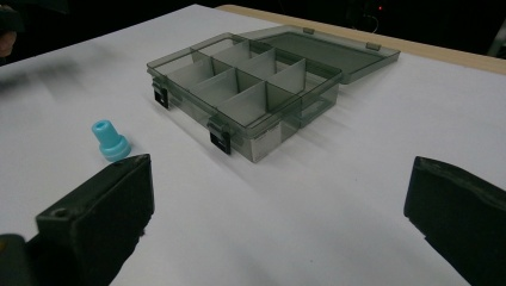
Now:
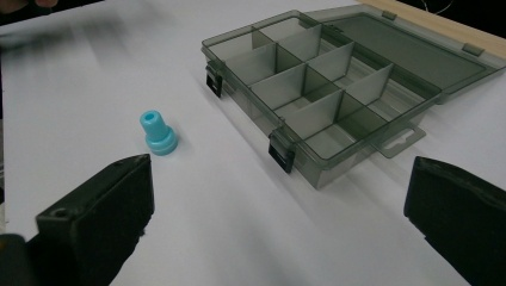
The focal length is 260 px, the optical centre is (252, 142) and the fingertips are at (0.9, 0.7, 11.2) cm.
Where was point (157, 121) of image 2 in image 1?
[107, 127]
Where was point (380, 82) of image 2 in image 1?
[299, 76]
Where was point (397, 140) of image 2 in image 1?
[310, 109]
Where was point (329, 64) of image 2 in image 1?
[256, 67]
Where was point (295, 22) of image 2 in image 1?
[229, 42]
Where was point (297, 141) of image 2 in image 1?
[229, 121]
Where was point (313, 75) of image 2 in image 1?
[243, 76]
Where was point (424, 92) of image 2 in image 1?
[330, 75]
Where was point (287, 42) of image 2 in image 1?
[220, 55]
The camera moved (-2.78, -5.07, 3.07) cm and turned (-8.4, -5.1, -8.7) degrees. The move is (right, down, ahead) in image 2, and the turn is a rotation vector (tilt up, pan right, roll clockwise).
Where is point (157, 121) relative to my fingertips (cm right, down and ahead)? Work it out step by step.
Match in image 1: (107, 127)
Lens distortion: small
Without the rotation = (107, 127) rotated by (8.4, 5.1, 8.7) degrees = (139, 70)
Parallax in y = 70 - 121 = -51 px
Pixels from centre = 70 - 142 = -72 px
Depth = (focal length * move down - pixels from centre * move ahead) / parallax = (260 * (-5.07) - (-72) * 3.07) / (-51) = (-1318.2 - (-221.04)) / (-51) = -1097.16 / (-51) = 21.5 cm
Right of the camera = (x - centre x) * depth / focal length = (157 - 252) * 21.5 / 260 = -7.9 cm
Down from the camera = (y - centre y) * depth / focal length = (121 - 142) * 21.5 / 260 = -1.7 cm
From the fingertips = (right, down, depth) - fingertips = (-7.9, -1.7, 21.5) - (0.9, 0.7, 11.2) = (-8.8, -2.4, 10.3) cm
Is that point where the fingertips would close? no
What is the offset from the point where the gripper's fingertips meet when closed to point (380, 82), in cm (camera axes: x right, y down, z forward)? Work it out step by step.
Match in image 1: (299, 76)
Lens distortion: small
Without the rotation = (299, 76) rotated by (8.4, 5.1, 8.7) degrees = (339, 42)
Parallax in x = 339 - 380 = -41 px
Pixels from centre = 339 - 252 = 87 px
Depth = (focal length * move right - pixels from centre * move ahead) / parallax = (260 * (-2.78) - 87 * 3.07) / (-41) = (-722.8 - 267.09) / (-41) = -989.89 / (-41) = 24.1 cm
Right of the camera = (x - centre x) * depth / focal length = (380 - 252) * 24.1 / 260 = 11.9 cm
Down from the camera = (y - centre y) * depth / focal length = (82 - 142) * 24.1 / 260 = -5.6 cm
From the fingertips = (right, down, depth) - fingertips = (11.9, -5.6, 24.1) - (0.9, 0.7, 11.2) = (11.0, -6.3, 12.9) cm
Is that point where the fingertips would close? no
